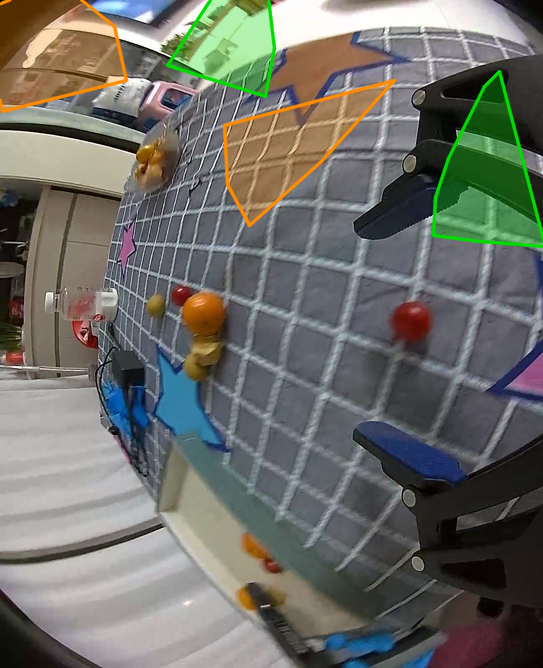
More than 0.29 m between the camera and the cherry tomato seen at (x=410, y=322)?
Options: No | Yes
No
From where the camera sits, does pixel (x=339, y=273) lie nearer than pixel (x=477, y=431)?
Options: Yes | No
No
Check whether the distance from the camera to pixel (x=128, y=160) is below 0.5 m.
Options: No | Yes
No
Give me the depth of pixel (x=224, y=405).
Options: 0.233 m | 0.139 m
0.233 m
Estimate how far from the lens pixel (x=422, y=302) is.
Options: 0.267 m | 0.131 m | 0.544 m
0.131 m
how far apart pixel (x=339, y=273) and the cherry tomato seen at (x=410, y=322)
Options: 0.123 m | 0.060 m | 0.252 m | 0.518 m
0.060 m
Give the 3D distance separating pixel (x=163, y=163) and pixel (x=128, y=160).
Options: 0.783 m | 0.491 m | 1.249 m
1.249 m
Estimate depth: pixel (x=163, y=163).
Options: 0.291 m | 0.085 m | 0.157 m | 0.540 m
0.291 m
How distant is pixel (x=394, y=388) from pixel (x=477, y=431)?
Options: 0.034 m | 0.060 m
0.060 m
